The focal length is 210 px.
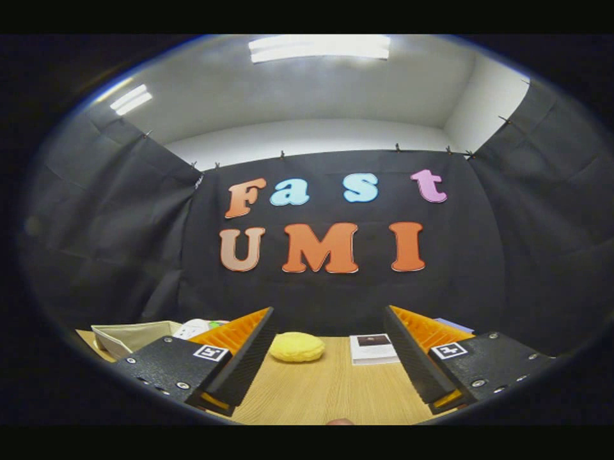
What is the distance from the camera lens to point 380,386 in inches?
13.80

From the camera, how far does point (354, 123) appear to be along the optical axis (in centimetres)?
133.0

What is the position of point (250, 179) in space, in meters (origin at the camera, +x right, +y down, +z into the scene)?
(-0.324, -0.325, 1.128)

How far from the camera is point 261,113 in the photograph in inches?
53.26

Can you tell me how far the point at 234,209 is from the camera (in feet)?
3.554

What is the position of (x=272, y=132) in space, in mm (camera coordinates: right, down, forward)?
(-268, -813, 1366)

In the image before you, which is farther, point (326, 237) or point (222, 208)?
point (222, 208)

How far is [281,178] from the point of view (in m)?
1.078

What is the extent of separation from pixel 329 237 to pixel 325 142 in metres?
0.807

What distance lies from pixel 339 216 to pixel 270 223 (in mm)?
331

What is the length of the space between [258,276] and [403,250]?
659 millimetres

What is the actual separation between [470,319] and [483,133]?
1.238 meters

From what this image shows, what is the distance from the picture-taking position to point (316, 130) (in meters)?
1.336

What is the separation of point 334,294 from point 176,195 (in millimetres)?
1104

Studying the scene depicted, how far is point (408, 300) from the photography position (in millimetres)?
751

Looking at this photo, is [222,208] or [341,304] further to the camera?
[222,208]

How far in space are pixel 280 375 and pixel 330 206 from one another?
0.804 metres

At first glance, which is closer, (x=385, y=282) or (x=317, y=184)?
(x=385, y=282)

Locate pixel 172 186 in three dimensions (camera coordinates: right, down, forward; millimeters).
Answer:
(-821, -303, 1056)

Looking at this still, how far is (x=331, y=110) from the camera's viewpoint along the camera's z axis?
4.340 ft

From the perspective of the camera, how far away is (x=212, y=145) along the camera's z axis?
137.5cm
